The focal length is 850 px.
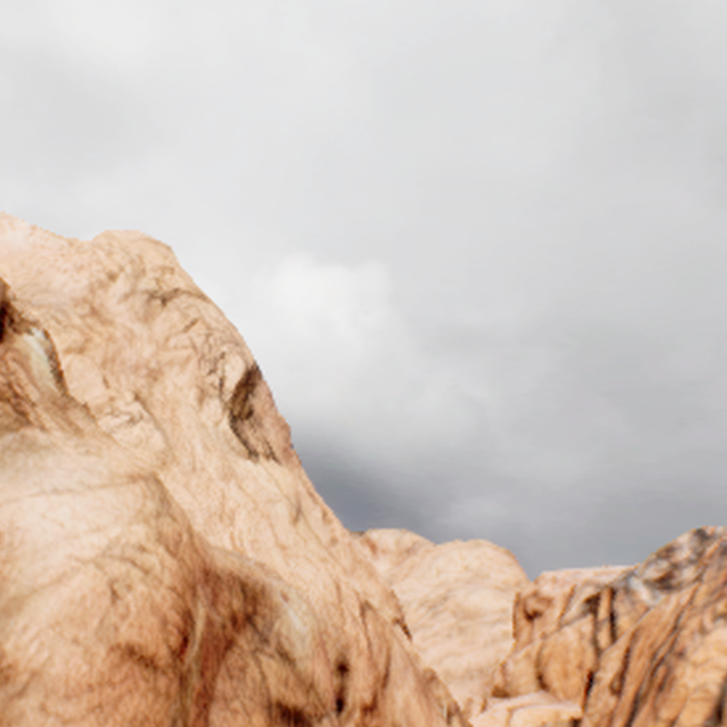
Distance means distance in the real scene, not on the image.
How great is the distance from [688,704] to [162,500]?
1766 centimetres

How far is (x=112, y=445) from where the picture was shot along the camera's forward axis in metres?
12.8

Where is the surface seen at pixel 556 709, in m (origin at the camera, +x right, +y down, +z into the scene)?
(8.66, 16.13, 40.15)

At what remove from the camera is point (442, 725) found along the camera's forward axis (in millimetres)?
19351

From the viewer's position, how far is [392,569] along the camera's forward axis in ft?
257

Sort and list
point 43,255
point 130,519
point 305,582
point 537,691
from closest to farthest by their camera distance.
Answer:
1. point 130,519
2. point 305,582
3. point 43,255
4. point 537,691

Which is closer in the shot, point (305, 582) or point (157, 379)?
point (305, 582)

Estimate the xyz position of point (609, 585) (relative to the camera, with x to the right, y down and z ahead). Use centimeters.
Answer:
(1181, 1107, 4332)

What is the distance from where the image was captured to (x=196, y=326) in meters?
21.5

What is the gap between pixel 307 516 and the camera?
20.6m

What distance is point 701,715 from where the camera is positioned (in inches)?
914

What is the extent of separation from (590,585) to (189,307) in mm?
31968

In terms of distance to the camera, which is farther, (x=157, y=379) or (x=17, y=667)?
(x=157, y=379)

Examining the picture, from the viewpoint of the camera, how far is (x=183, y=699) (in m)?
10.9

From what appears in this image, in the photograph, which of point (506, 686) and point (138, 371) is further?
point (506, 686)

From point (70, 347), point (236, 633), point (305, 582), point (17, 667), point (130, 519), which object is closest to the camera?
point (17, 667)

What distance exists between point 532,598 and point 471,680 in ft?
20.1

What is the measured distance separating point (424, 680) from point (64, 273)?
45.1ft

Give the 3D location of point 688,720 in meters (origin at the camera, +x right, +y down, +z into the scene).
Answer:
(8.39, 9.47, 23.30)

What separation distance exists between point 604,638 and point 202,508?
29971 mm

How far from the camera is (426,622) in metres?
54.7

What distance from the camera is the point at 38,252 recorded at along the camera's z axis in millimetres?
22783

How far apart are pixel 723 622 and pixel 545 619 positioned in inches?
948
